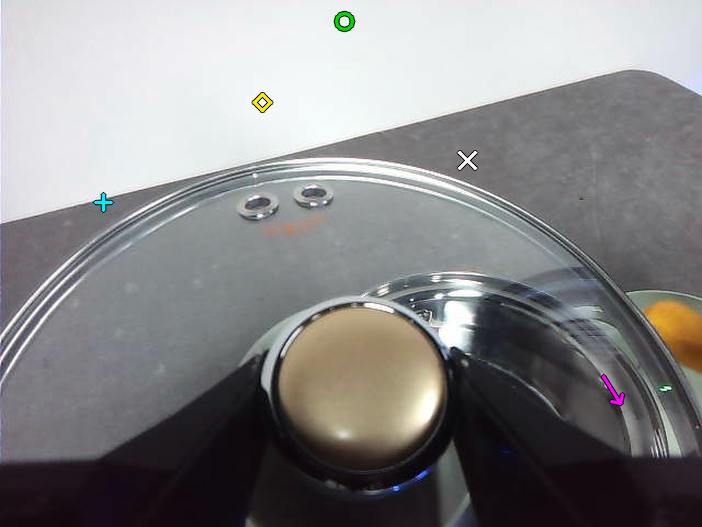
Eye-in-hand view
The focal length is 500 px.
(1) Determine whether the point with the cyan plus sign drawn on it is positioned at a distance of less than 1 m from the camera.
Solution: yep
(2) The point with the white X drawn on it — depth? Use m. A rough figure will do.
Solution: 0.78
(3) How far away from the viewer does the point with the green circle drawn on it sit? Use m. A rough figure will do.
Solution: 0.69
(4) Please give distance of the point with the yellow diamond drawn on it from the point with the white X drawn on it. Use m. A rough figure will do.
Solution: 0.32
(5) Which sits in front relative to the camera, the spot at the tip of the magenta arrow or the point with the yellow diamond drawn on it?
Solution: spot at the tip of the magenta arrow
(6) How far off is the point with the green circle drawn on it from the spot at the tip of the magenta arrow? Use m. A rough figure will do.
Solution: 0.66
